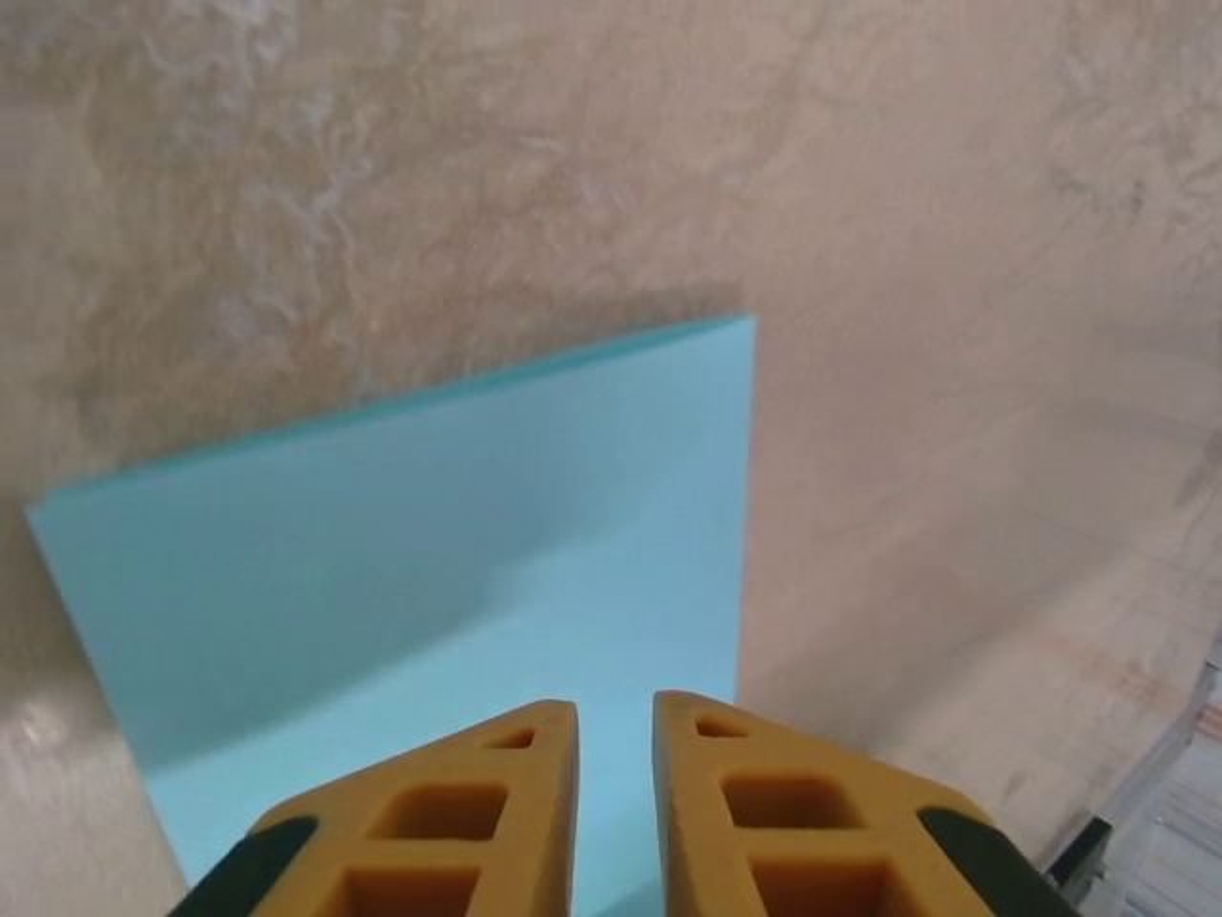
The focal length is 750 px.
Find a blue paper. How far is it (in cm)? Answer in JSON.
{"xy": [312, 600], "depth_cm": 9.5}
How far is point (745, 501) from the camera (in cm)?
14.3
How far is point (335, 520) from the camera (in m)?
0.093
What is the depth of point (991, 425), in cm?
19.9
